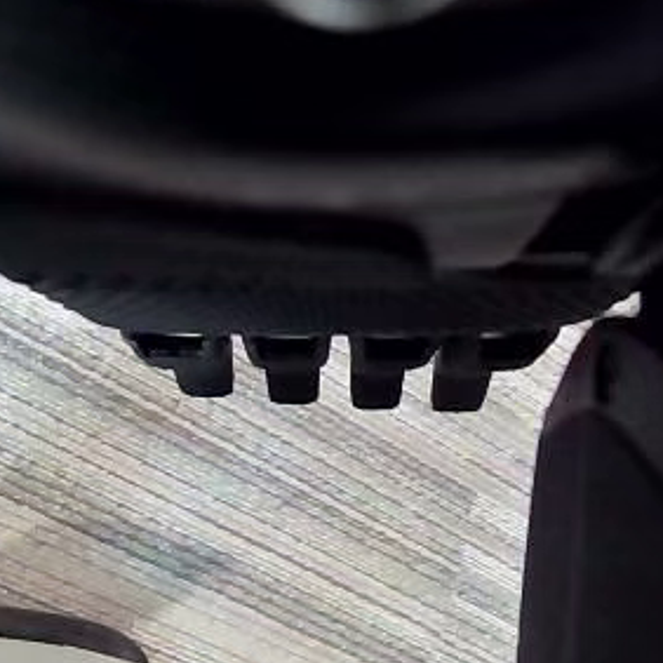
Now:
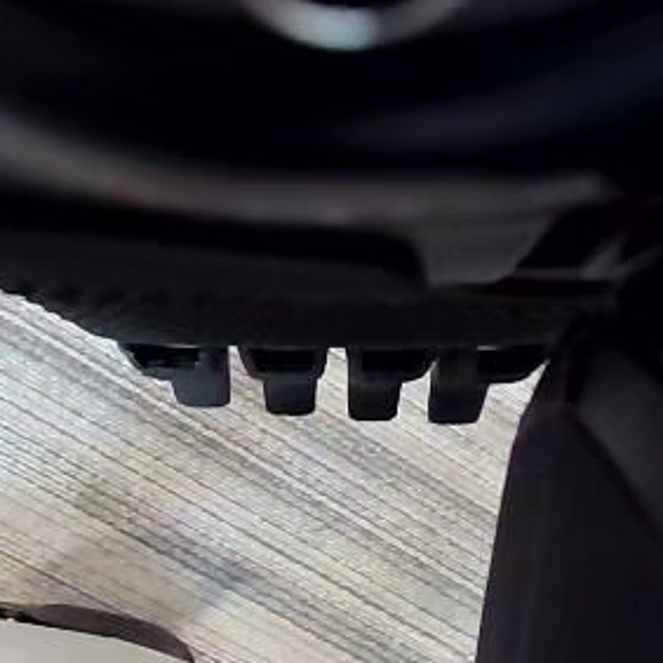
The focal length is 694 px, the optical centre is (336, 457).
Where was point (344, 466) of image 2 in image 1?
[301, 438]
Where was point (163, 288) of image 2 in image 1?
on the gripper
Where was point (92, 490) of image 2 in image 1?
[18, 473]
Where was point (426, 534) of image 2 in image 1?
[391, 507]
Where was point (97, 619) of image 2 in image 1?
[35, 622]
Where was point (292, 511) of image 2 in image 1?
[247, 488]
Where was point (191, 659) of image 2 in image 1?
[145, 660]
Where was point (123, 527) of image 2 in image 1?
[57, 515]
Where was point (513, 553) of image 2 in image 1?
on the gripper
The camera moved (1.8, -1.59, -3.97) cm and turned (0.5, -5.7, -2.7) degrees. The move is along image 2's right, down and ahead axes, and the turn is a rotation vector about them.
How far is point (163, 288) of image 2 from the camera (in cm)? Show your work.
Match in image 1: it moves with the camera, so can't triangulate
Depth by eye ≈ 6.3 cm
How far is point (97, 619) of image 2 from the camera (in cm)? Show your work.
Match in image 1: (35, 622)
Lens distortion: small
With the camera's turn undone = (35, 622) rotated by (-0.5, 5.7, 2.7) degrees = (106, 610)
Shift in x = 106 - 97 = 9 px, too small to triangulate
Depth by eye ≈ 43.1 cm
